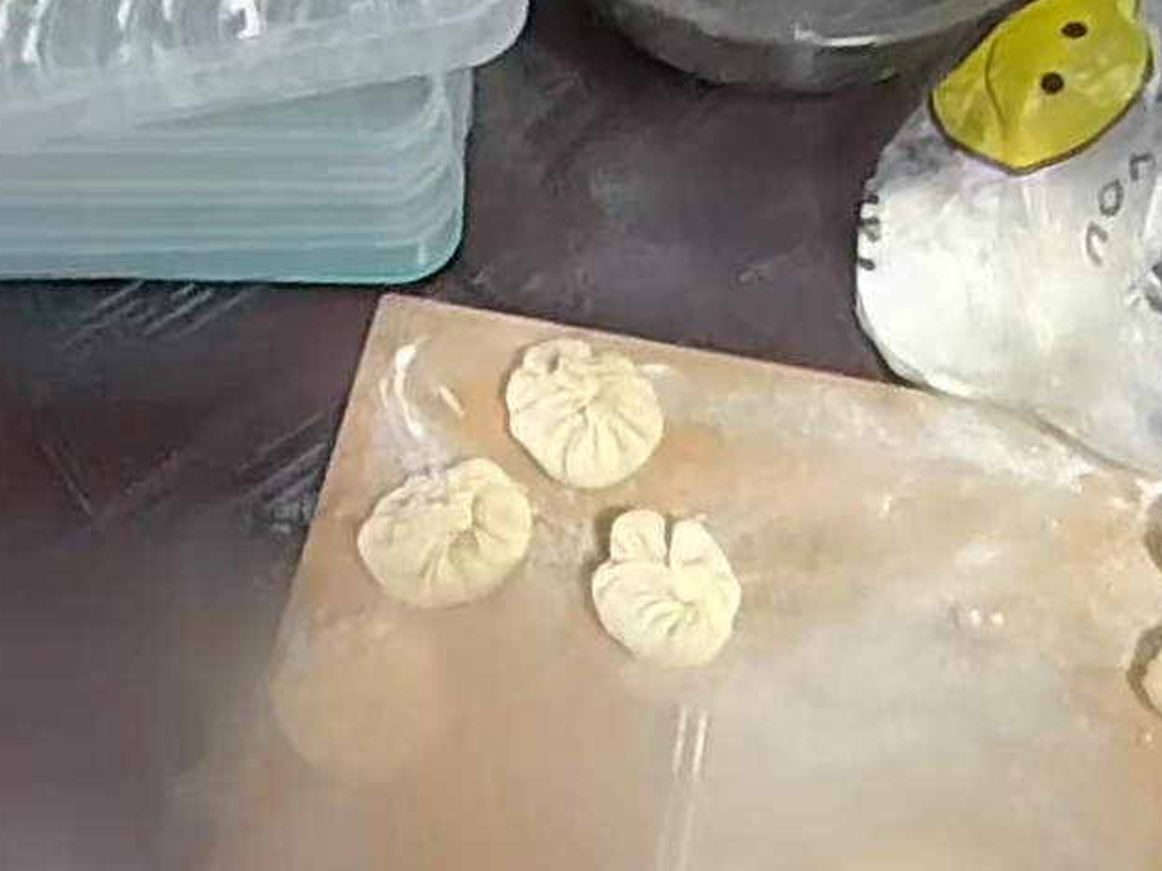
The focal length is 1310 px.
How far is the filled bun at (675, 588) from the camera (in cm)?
54.0
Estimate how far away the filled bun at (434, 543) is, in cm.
54.9
